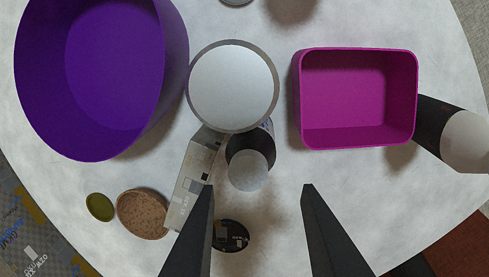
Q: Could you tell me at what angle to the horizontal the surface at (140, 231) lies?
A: 70°
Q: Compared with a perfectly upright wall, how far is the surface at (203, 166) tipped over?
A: 90°
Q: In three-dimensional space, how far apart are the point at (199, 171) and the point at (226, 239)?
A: 16cm
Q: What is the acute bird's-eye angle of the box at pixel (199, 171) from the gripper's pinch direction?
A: 68°
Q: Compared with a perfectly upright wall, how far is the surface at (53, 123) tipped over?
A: 2°
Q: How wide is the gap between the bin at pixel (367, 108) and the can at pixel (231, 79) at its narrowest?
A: 2cm
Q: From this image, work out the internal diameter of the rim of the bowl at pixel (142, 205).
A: 8cm
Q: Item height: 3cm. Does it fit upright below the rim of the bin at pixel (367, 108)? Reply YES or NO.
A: YES
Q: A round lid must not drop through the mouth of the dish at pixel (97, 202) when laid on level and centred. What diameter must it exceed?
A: 5cm
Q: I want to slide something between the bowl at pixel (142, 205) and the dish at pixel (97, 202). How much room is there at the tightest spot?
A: 4cm
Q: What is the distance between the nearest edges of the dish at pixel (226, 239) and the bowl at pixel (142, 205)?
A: 5cm
